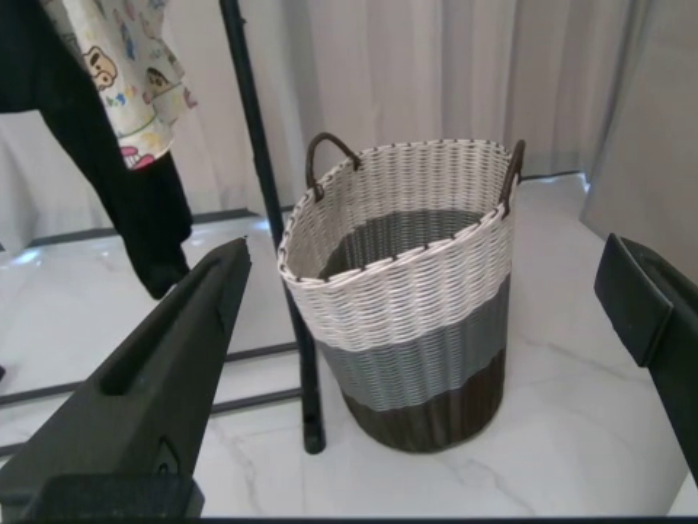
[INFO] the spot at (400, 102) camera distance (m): 1.501
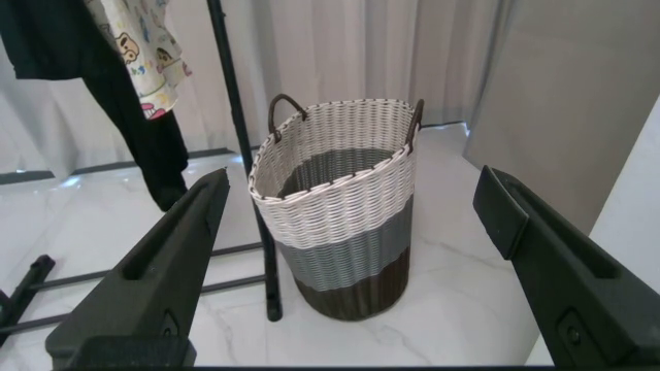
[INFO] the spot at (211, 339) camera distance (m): 0.848
